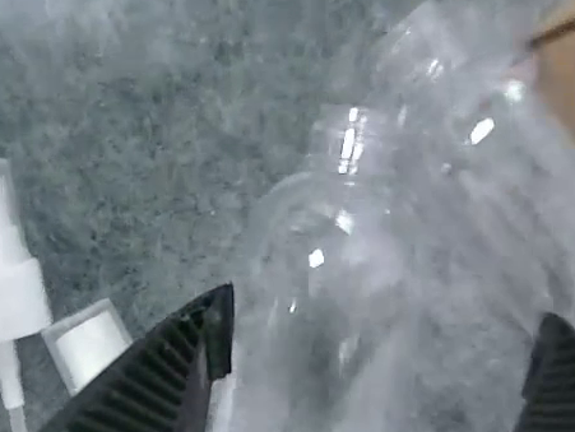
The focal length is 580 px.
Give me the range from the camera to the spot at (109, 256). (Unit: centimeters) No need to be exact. 16 cm
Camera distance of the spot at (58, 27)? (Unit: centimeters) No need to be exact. 15 cm
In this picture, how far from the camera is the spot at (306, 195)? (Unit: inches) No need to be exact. 6 in
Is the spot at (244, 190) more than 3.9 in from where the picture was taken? yes
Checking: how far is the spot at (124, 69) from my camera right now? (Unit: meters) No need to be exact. 0.16 m
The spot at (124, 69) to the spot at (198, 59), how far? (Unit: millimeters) 20 mm
